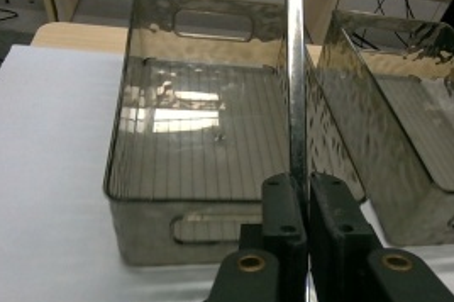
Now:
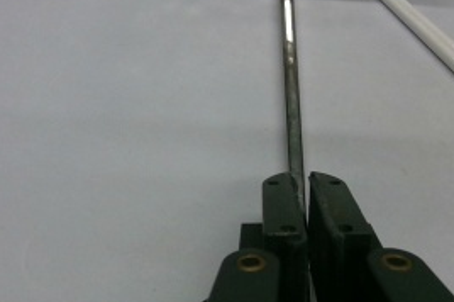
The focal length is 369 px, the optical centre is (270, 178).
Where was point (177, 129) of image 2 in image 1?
out of view
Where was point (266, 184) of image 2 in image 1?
on the gripper
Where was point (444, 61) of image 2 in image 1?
out of view
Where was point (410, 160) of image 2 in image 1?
out of view
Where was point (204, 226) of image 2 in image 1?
out of view
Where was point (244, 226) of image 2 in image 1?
on the gripper
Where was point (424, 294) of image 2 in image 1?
on the gripper
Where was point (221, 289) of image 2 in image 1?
on the gripper
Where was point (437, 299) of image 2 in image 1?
on the gripper
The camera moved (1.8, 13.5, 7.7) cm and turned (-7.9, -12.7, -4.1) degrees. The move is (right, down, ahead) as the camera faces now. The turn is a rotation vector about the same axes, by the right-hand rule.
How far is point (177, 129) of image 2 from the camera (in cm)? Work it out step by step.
Same point in image 1: out of view, so can't triangulate
Depth by eye ≈ 12.9 cm
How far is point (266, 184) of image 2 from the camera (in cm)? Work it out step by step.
Same point in image 1: it moves with the camera, so can't triangulate
Depth by eye ≈ 9.5 cm
